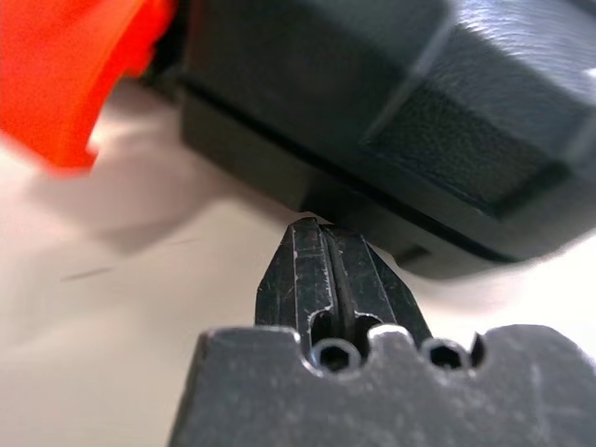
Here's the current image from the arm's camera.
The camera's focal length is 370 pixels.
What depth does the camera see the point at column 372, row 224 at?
The point at column 372, row 224 sits 8.3 cm from the camera.
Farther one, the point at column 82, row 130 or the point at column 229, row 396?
Ranking the point at column 82, row 130 and the point at column 229, row 396 by depth, the farther comes out as the point at column 82, row 130.
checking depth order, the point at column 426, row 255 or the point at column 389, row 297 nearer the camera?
Looking at the point at column 426, row 255 and the point at column 389, row 297, the camera sits closer to the point at column 389, row 297.
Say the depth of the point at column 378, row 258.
The scene depth at the point at column 378, row 258 is 7.1 cm.
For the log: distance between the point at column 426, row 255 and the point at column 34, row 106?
The 3D distance between the point at column 426, row 255 and the point at column 34, row 106 comes to 8.6 cm.
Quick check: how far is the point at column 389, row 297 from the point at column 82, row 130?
The distance from the point at column 389, row 297 to the point at column 82, row 130 is 6.5 cm.
